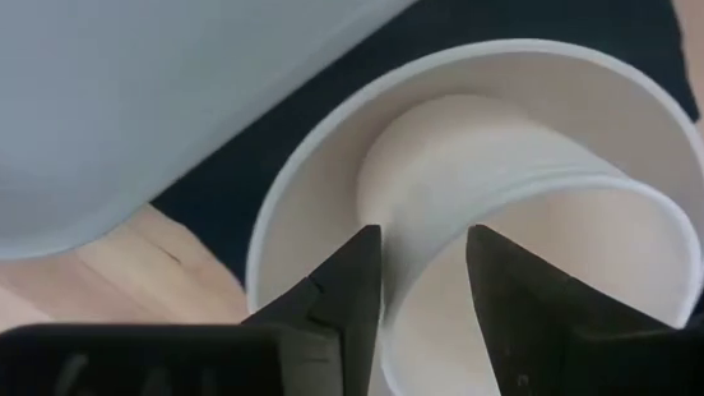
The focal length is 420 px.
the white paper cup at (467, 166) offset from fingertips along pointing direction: 1 cm.
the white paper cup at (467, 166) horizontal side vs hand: Right.
